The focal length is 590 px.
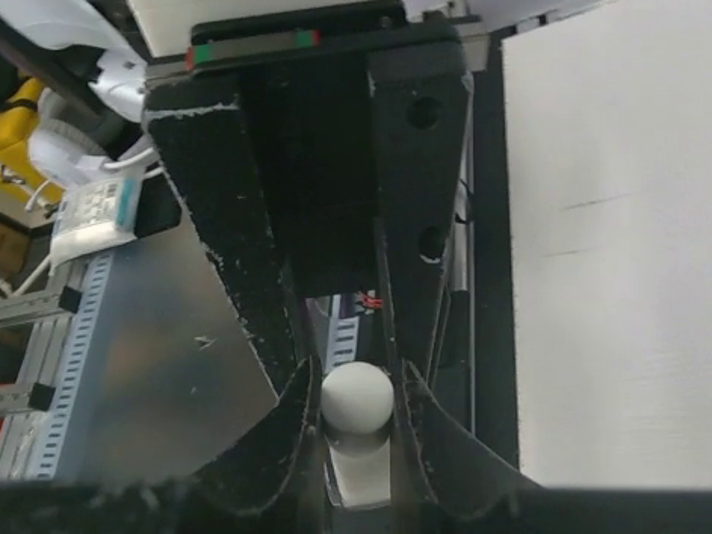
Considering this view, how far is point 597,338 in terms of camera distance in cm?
41.5

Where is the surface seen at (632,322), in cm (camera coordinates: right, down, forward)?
(19.5, 3.9, 40.8)

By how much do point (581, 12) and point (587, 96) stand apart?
0.395 feet

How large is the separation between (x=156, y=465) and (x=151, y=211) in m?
0.30

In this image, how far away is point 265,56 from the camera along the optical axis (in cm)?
12.9

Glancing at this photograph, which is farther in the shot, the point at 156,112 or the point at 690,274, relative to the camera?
the point at 690,274

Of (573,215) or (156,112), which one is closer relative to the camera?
(156,112)

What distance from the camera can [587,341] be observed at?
0.42 metres

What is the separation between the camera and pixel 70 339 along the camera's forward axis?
715mm

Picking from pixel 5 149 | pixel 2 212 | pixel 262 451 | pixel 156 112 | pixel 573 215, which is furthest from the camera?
pixel 2 212

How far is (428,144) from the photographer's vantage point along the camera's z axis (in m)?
0.13

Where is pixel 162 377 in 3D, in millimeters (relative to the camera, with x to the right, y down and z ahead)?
(-200, 114, 605)

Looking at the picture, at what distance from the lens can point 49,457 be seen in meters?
0.64

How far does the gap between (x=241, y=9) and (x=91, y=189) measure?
649 millimetres

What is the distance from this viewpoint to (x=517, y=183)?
509 millimetres

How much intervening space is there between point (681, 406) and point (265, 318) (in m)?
0.33

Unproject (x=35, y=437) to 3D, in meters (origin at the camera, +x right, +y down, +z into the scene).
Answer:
(-0.366, 0.195, 0.662)

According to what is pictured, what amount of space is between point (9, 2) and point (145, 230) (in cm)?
35.3

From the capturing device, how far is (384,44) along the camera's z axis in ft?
0.42

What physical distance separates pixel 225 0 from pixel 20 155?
243.9 cm

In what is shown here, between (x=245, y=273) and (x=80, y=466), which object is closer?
(x=245, y=273)

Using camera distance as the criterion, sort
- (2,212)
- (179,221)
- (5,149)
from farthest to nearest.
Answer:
(2,212) → (5,149) → (179,221)

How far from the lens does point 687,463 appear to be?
0.35 meters
